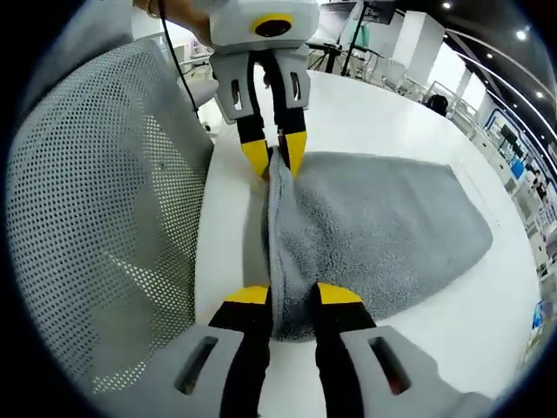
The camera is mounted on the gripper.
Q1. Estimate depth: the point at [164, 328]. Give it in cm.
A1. 8.6cm, roughly.

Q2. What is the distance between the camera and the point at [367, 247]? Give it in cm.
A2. Its depth is about 14.1cm.

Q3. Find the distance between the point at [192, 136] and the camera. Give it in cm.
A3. About 18.0cm.

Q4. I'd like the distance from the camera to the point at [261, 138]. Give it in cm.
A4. Close to 15.2cm.

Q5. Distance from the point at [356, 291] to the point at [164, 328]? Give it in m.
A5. It comes to 0.145m.

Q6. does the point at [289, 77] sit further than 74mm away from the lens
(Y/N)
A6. Y.

